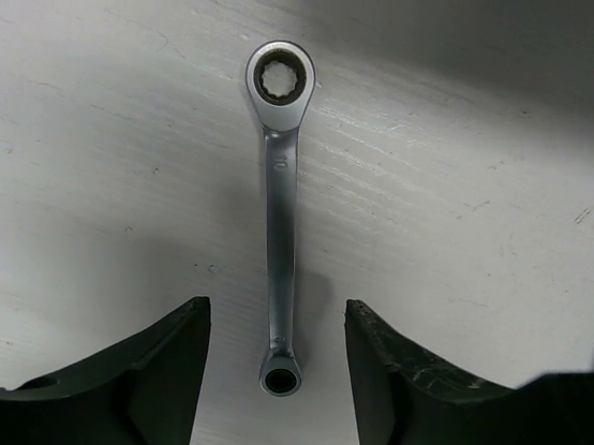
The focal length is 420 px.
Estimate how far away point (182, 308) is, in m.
0.134
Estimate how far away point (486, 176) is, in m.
0.152
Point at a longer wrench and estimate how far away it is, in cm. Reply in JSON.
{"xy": [281, 112], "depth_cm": 13.8}
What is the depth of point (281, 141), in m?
0.142
